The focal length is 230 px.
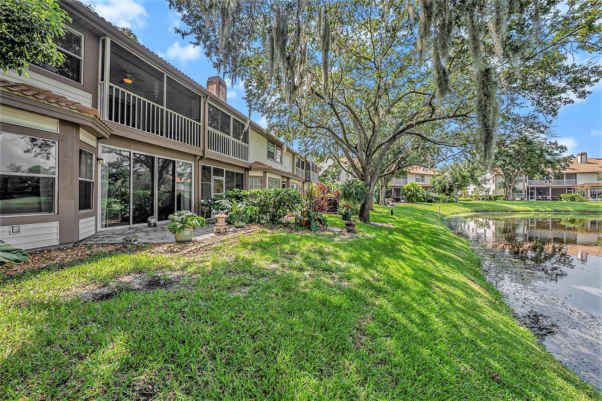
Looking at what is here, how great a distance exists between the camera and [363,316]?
314 centimetres

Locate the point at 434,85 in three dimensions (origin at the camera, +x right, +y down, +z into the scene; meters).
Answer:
(4.02, -3.47, 6.81)

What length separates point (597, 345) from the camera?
3.93 m

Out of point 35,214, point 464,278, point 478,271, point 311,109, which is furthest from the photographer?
point 311,109

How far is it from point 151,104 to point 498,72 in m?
10.7

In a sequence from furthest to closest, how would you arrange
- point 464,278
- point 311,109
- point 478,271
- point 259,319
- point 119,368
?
1. point 311,109
2. point 478,271
3. point 464,278
4. point 259,319
5. point 119,368

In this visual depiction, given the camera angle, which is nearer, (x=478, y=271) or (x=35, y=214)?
(x=35, y=214)

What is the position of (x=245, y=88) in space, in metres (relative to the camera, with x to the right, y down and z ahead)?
(-2.25, -4.59, 9.23)

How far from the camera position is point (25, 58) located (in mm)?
3426

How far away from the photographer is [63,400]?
164cm

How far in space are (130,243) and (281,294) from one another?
4.25 meters

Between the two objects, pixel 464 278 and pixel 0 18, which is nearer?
pixel 0 18

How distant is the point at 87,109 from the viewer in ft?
16.0

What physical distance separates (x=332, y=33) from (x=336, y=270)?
21.8 feet

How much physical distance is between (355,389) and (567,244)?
614 inches

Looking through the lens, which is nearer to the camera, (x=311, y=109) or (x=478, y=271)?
(x=478, y=271)

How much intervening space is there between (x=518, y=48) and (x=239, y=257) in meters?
8.26

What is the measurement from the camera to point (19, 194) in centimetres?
441

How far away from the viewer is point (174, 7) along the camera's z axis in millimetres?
6719

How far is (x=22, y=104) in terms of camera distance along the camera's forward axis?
4.12m

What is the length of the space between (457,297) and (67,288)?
6.47 meters

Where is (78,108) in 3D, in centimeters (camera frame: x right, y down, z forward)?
(-468, -194, 476)

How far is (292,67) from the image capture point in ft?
22.7
